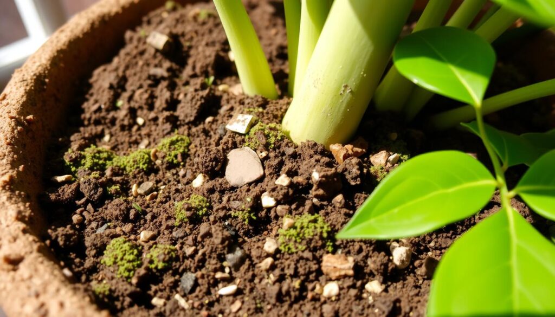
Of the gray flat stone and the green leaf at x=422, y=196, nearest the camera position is the green leaf.
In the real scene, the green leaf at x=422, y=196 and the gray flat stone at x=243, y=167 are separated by 88mm, point to point.
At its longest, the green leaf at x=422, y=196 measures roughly 54mm.
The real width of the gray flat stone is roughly 17mm.
